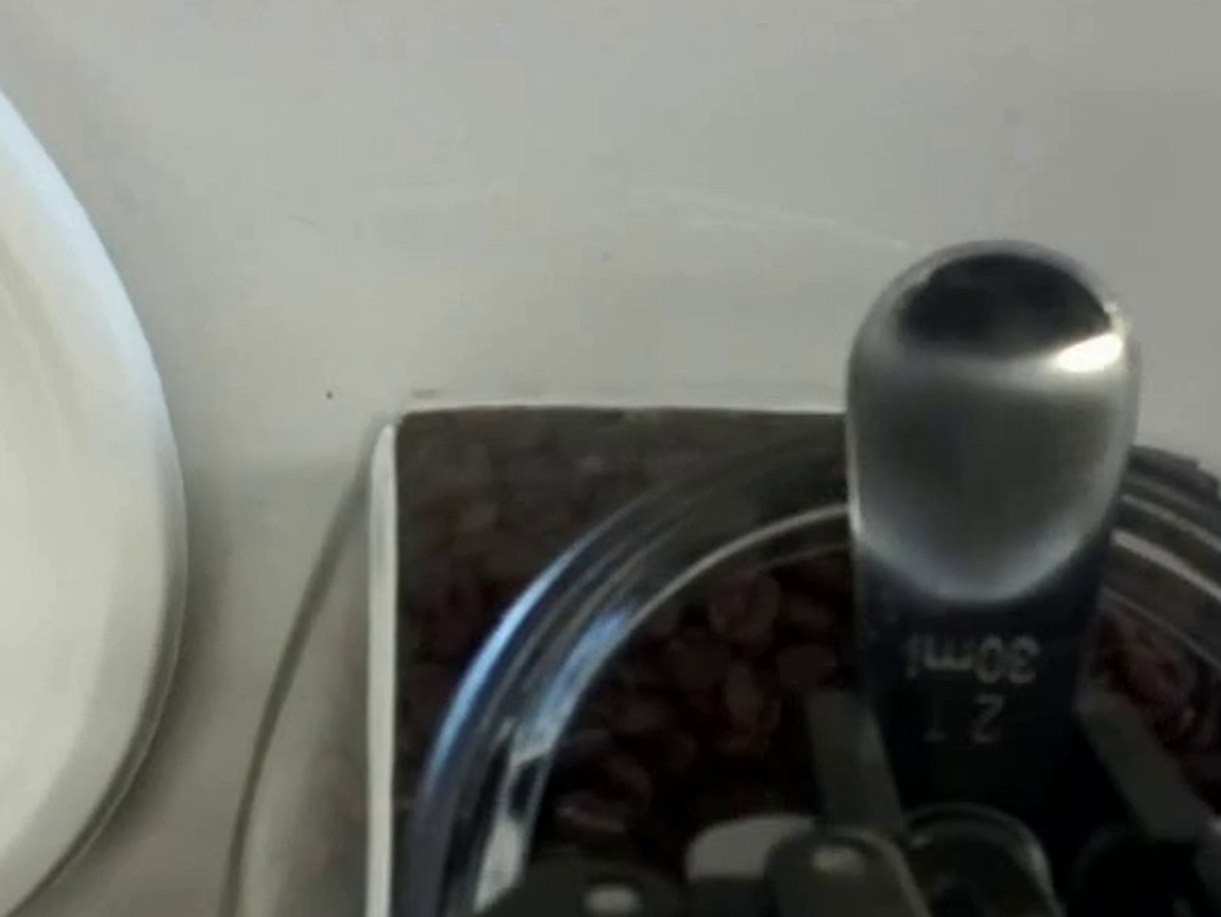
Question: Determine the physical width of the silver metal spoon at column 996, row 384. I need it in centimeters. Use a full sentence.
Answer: The true width of the silver metal spoon at column 996, row 384 is 2.6 cm.

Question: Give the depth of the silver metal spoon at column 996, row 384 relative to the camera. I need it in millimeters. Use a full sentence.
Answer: The silver metal spoon at column 996, row 384 is at a depth of 153 mm.

